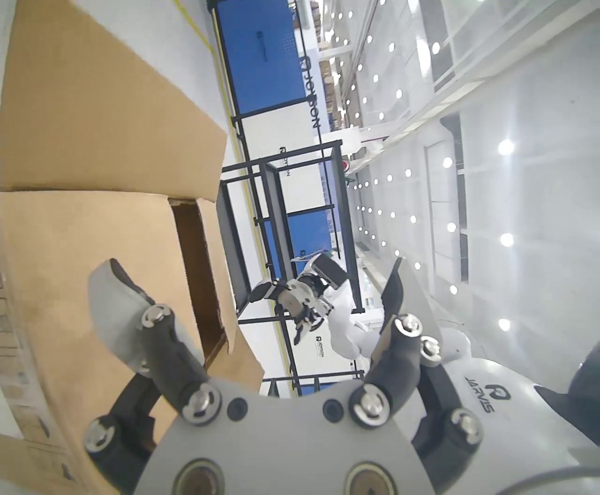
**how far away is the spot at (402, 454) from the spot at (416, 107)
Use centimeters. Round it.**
515 centimeters.

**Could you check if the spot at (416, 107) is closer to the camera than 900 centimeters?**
Yes.

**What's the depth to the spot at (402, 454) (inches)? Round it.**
2 inches.

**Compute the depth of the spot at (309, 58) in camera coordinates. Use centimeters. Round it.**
263 centimeters.

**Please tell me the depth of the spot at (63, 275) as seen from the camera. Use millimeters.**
143 millimeters.

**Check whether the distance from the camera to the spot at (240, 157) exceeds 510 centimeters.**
No.

